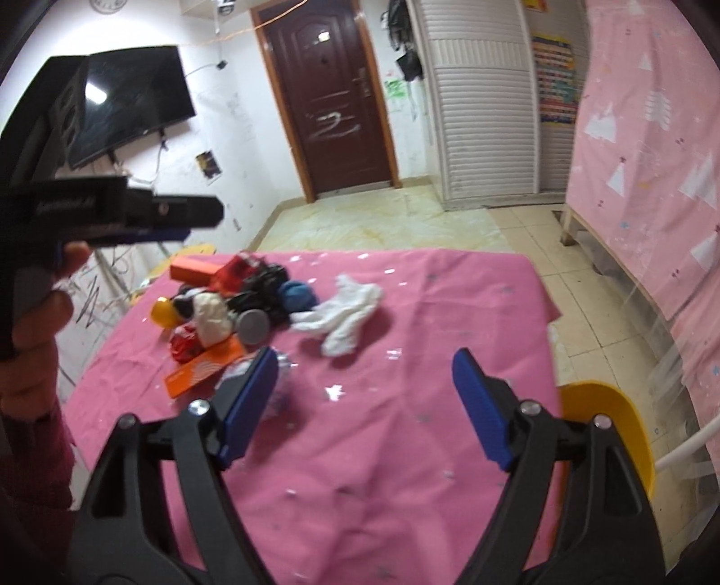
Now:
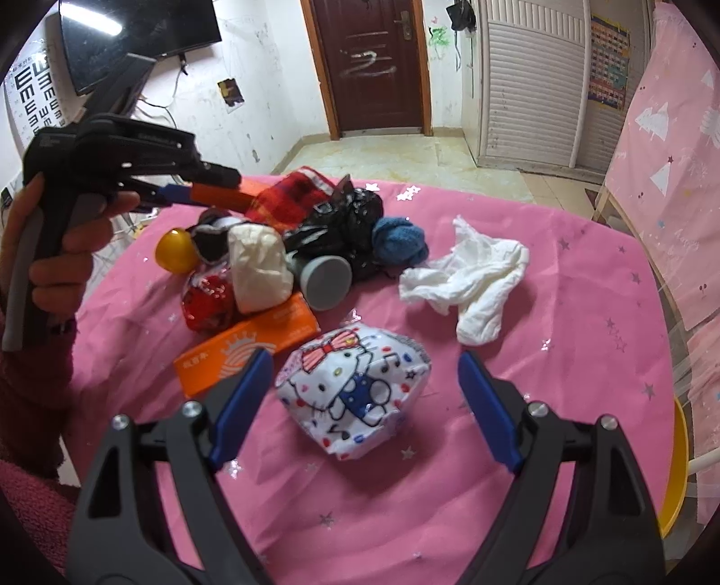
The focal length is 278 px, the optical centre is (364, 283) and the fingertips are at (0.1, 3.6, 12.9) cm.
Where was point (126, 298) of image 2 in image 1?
[130, 346]
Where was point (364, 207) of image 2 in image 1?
[274, 276]
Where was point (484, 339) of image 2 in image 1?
[339, 353]
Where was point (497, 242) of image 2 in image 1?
[363, 287]
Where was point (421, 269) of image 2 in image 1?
[304, 312]
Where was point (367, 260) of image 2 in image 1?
[279, 310]
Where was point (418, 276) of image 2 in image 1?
[300, 317]
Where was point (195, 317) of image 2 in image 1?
[177, 352]
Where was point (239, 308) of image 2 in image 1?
[202, 345]
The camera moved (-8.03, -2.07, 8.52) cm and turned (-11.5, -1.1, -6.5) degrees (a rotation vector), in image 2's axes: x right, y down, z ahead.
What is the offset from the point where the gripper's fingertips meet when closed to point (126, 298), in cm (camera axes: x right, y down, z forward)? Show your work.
In image 1: (130, 346)
Lens distortion: too large to triangulate
Estimated depth ≈ 21.0 cm
Right of the camera ≈ -24.9 cm
Down from the camera ≈ 1.5 cm
Offset = (right, down, depth) - fingertips = (-24.9, 1.5, 21.0) - (0.1, 3.6, 12.9) = (-25.0, -2.1, 8.1) cm
Would closing now pinch that exact spot? no
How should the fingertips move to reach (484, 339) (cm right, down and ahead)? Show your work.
In image 1: (339, 353)
Lens distortion: too large to triangulate
Estimated depth ≈ 13.3 cm
Right of the camera ≈ 6.2 cm
Down from the camera ≈ 2.9 cm
Offset = (right, down, depth) - fingertips = (6.2, 2.9, 13.3) - (0.1, 3.6, 12.9) = (6.1, -0.7, 0.4) cm
Would closing now pinch that exact spot? no
